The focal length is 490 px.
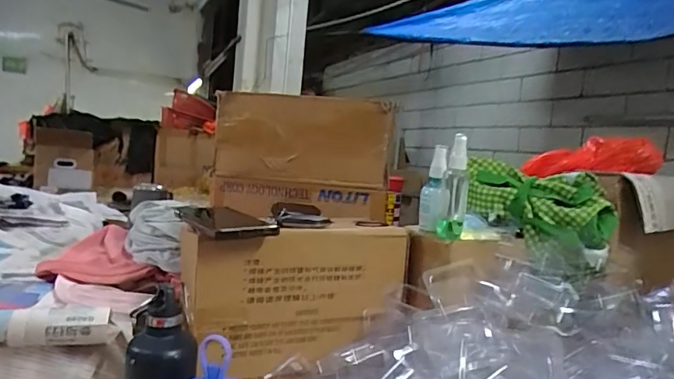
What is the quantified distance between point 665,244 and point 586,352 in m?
0.48

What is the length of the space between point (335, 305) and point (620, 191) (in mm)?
460

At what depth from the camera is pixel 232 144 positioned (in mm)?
914

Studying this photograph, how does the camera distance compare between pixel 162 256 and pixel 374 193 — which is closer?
pixel 162 256

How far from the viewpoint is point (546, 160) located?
0.84 m

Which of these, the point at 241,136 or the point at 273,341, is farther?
the point at 241,136

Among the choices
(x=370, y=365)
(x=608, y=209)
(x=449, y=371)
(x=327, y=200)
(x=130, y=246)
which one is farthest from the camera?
(x=327, y=200)

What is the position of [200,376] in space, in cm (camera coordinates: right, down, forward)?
(-12.7, 17.5, 45.6)

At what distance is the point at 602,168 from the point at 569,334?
0.34 metres

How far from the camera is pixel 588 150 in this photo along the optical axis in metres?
0.79

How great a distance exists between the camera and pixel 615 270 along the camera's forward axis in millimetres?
654

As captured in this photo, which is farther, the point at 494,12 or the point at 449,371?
the point at 494,12

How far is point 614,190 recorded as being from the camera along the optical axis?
0.72 m

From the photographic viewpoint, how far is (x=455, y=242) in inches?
24.63

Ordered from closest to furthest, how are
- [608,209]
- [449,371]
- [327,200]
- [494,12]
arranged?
[449,371]
[608,209]
[327,200]
[494,12]

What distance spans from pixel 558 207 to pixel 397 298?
0.907ft

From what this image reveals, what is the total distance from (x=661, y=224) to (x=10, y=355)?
85.8 cm

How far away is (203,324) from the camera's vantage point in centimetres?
57.0

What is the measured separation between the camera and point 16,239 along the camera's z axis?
95.8cm

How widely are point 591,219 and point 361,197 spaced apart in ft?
1.24

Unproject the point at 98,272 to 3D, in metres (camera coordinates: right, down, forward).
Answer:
(-0.345, 0.120, 0.705)

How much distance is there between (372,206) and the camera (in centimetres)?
88.8

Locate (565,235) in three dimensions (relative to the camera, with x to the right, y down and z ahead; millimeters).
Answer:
(302, 61, 643)
